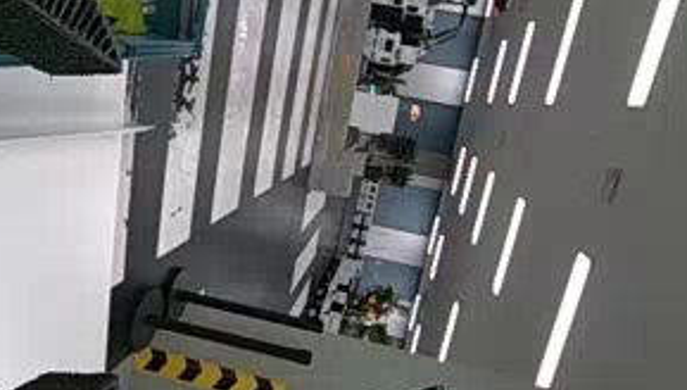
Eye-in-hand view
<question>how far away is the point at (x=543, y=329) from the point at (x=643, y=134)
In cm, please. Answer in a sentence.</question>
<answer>The straight-line distance between the point at (x=643, y=134) and the point at (x=543, y=329) is 191.4 cm.</answer>
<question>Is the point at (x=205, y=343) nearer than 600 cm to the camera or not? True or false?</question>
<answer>True</answer>
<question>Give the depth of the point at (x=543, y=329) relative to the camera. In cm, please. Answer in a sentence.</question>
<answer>The z-distance from the camera to the point at (x=543, y=329) is 465.9 cm.</answer>
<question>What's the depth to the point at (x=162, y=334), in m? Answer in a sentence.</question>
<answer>Along the camera's viewing axis, the point at (x=162, y=334) is 2.709 m out.</answer>
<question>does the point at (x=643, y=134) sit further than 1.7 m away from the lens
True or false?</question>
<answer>True</answer>
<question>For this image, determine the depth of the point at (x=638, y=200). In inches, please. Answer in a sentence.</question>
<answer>The z-distance from the camera to the point at (x=638, y=200) is 138.5 in.</answer>
